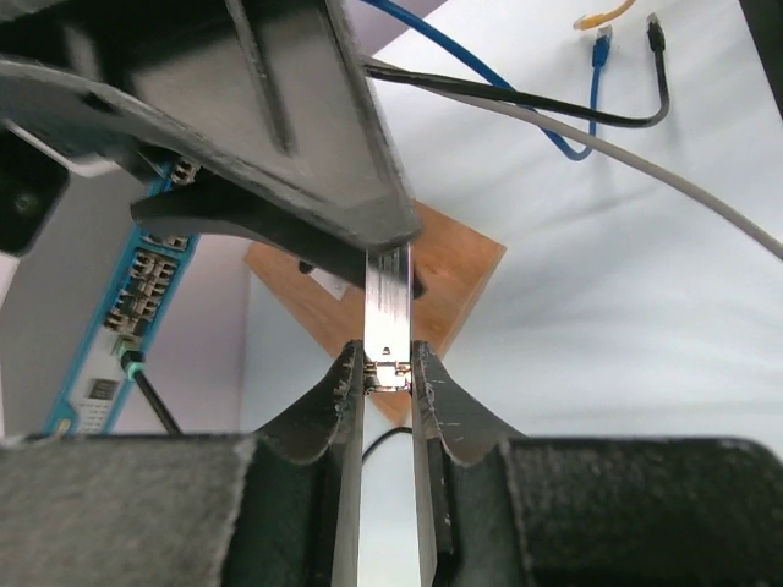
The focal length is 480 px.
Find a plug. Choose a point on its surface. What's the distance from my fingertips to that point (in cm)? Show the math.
Where the fingertips would meet: pixel (389, 354), depth ≈ 14.9 cm
Plug: pixel (389, 306), depth ≈ 14.0 cm
Ahead = object depth - fingertip depth = 14.0 - 14.9 = -0.9 cm
Right of the fingertips ≈ 0.0 cm
Down from the fingertips ≈ -1.5 cm
Straight-line distance = √(ahead² + right² + down²) = √((-0.9)² + 0.0² + (-1.5)²) = 1.7 cm
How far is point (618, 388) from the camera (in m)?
0.38
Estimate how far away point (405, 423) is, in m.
0.51
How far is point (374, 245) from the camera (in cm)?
11.8
